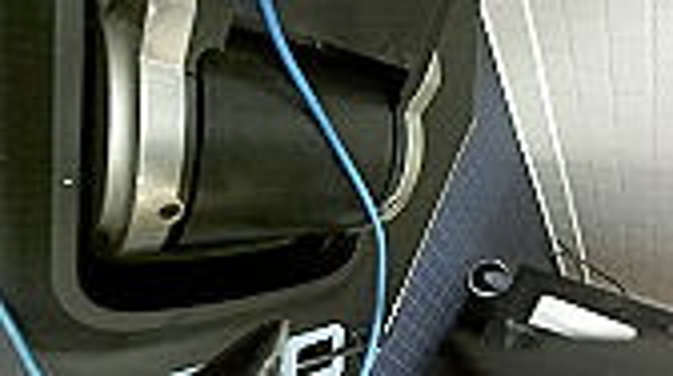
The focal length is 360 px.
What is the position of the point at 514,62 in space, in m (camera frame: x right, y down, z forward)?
(0.520, -0.385, 1.013)

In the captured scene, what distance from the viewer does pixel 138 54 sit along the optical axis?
133 millimetres

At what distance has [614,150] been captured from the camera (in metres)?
1.08

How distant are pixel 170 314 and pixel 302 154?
124 mm

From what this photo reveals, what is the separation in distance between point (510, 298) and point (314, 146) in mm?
1044

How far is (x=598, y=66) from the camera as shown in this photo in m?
0.90

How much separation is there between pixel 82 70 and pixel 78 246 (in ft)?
0.28

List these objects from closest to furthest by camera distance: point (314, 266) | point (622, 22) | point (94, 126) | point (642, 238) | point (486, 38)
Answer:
point (94, 126)
point (314, 266)
point (622, 22)
point (486, 38)
point (642, 238)

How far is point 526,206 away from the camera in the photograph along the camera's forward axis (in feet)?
4.51

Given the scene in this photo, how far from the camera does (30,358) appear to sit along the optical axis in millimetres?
180

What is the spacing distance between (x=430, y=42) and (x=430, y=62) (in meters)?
0.01

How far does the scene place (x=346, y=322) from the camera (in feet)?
1.11

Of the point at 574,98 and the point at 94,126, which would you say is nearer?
the point at 94,126

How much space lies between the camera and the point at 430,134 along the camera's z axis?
398mm

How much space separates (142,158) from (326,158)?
3.38 inches

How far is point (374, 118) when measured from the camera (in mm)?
207

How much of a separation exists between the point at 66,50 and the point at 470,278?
1.20 meters

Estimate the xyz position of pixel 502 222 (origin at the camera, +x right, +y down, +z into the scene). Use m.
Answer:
(0.603, 0.087, 1.261)

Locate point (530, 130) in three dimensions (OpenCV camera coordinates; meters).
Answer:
(0.661, -0.224, 1.186)

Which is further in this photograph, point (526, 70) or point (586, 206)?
point (586, 206)

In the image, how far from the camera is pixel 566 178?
4.226 feet

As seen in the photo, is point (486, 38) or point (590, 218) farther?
point (590, 218)

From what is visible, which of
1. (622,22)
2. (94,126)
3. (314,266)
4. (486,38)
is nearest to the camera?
(94,126)
